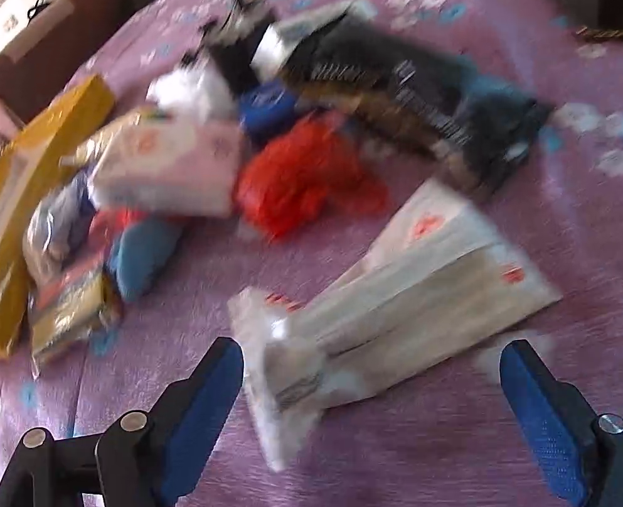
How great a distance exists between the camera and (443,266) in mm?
115

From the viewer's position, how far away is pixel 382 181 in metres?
0.180

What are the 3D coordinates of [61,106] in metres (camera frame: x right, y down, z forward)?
(-0.310, -0.168, 0.368)

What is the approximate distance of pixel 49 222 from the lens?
0.222 meters

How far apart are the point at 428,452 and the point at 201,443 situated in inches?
2.94

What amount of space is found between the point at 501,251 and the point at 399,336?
1.81 inches

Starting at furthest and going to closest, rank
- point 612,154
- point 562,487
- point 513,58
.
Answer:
point 513,58, point 612,154, point 562,487

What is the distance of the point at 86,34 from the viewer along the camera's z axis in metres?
1.279

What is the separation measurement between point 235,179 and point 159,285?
7.5cm

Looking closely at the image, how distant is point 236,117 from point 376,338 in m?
0.167

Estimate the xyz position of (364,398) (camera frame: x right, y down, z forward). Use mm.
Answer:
(17, 51, 128)

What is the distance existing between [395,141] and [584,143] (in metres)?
0.097

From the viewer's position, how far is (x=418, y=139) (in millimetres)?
170

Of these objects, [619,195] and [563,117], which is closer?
[619,195]

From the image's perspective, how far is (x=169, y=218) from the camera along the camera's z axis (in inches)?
7.54

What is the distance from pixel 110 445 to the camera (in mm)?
66

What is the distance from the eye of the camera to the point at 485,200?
15.3 cm

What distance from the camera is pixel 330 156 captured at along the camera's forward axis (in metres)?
0.165

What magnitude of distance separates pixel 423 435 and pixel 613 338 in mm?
77

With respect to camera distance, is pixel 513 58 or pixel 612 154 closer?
pixel 612 154

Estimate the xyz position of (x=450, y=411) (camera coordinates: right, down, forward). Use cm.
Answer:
(4.5, 5.5, 11.7)

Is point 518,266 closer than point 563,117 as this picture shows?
Yes

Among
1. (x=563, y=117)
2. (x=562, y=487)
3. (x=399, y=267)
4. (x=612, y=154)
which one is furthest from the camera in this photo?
(x=563, y=117)
